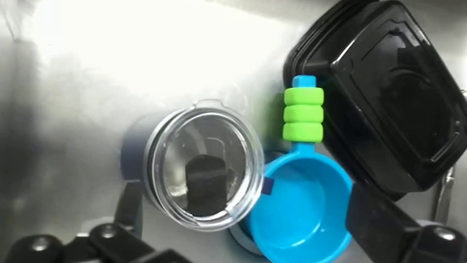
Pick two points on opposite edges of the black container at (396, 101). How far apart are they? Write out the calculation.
Physical span ≈ 20.8 cm
Edges: (323, 14), (437, 179)
Span in the image = √((437 - 323)² + (179 - 14)²) = 201 px
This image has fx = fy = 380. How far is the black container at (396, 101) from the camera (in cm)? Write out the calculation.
Distance = focal length · physical span / span in the image = 380 · 20.8 / 201 = 39.3 cm
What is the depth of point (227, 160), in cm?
27.2
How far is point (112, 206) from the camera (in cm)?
35.0
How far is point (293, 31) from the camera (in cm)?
39.2
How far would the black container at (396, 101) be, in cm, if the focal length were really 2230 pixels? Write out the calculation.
Distance = focal length · physical span / span in the image = 2230 · 20.8 / 201 = 230.8 cm
